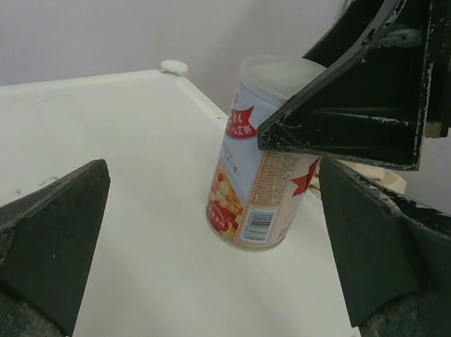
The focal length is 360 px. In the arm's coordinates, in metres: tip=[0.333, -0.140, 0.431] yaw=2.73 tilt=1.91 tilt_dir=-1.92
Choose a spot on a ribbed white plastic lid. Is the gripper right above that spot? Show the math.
Ribbed white plastic lid: at (274, 77)
Going straight down, the gripper lands at: (180, 321)
Error right in the picture ~ 0.034 m
Error up in the picture ~ 0.072 m
Picture right, in the arm's axes = (cos(yaw), sin(yaw)) = (cos(2.73), sin(2.73)) = (-0.916, 0.400)
Picture up, in the arm's axes = (-sin(yaw), cos(yaw)) = (-0.400, -0.916)
Move = error right * picture right + error up * picture up = 0.034 * (-0.916, 0.400) + 0.072 * (-0.400, -0.916) = (-0.060, -0.052) m
Goal = tip + move = (0.333, -0.140) + (-0.060, -0.052) = (0.273, -0.192) m
Length of the move = sqrt((-0.060)**2 + (-0.052)**2) = 0.079 m
Lined up (within 0.02 m)? 0.079 >= 0.02, so no
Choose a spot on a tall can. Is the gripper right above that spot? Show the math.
Tall can: at (260, 186)
Going straight down, the gripper lands at: (180, 321)
Error right in the picture ~ 0.038 m
Error up in the picture ~ 0.050 m
Picture right, in the arm's axes = (cos(yaw), sin(yaw)) = (cos(2.73), sin(2.73)) = (-0.916, 0.400)
Picture up, in the arm's axes = (-sin(yaw), cos(yaw)) = (-0.400, -0.916)
Move = error right * picture right + error up * picture up = 0.038 * (-0.916, 0.400) + 0.050 * (-0.400, -0.916) = (-0.055, -0.031) m
Goal = tip + move = (0.333, -0.140) + (-0.055, -0.031) = (0.278, -0.171) m
Length of the move = sqrt((-0.055)**2 + (-0.031)**2) = 0.063 m
Lined up (within 0.02 m)? 0.063 >= 0.02, so no
